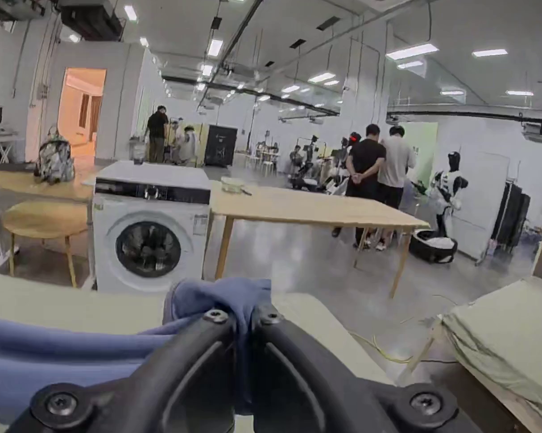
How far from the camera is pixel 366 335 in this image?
164.8cm

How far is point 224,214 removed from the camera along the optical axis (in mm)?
1235

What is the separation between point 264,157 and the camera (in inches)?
303.82

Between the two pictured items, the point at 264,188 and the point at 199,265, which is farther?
the point at 264,188

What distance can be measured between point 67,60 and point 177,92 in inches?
158.19

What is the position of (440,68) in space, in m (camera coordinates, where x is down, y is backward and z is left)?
(-4.826, -6.533, -6.023)

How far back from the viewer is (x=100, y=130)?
4.76 meters

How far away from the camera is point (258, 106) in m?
7.75

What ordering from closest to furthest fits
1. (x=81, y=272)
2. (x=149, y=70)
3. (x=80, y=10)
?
(x=81, y=272)
(x=80, y=10)
(x=149, y=70)

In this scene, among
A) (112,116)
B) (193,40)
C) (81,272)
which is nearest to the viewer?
(81,272)

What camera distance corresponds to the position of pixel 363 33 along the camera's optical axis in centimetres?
529.1

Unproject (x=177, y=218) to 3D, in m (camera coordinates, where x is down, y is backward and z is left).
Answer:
(0.017, -1.186, 0.454)

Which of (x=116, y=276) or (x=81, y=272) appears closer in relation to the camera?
(x=116, y=276)

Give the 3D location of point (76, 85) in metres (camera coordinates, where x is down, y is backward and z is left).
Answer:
(-3.304, -4.609, 4.957)

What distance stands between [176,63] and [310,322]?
9.29 meters

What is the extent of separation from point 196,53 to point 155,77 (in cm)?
213.2

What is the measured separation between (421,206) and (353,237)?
128.5 centimetres

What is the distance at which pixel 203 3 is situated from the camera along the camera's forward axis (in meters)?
5.58

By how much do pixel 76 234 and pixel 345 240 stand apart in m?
3.23

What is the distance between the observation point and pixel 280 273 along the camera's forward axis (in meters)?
2.38

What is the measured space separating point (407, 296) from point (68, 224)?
2.89 metres

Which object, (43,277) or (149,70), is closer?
(43,277)

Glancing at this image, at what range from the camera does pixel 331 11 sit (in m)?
5.40
